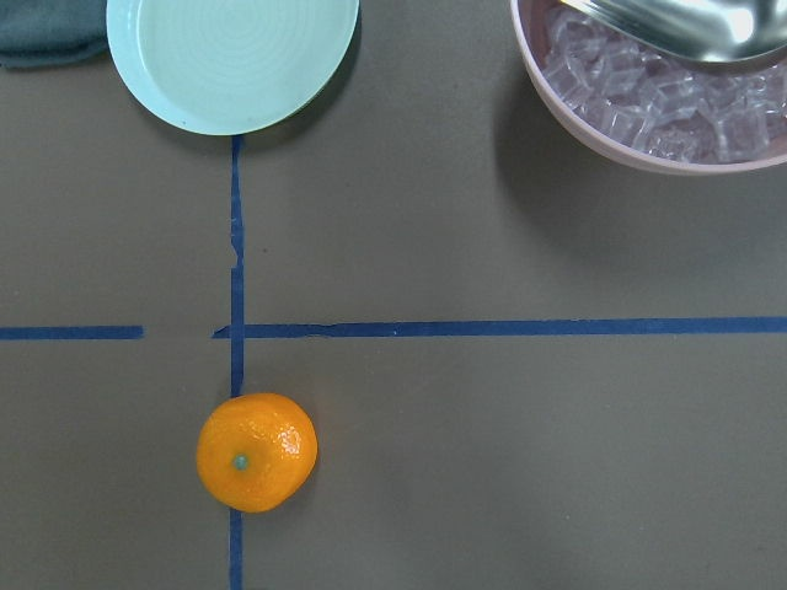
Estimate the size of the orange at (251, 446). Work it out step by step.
True size ≈ 7.1 cm
Edge pixels: (215, 410), (296, 491)
Size in pixels = √((296 - 215)² + (491 - 410)²) = 115 px
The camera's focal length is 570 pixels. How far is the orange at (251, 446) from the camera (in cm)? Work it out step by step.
Depth = focal length · true size / size in pixels = 570 · 7.1 / 115 = 35.2 cm
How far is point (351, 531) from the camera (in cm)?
38.8
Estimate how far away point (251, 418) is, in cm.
35.0
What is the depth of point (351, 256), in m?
0.396
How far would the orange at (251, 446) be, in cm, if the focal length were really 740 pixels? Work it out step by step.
Depth = focal length · true size / size in pixels = 740 · 7.1 / 115 = 45.7 cm
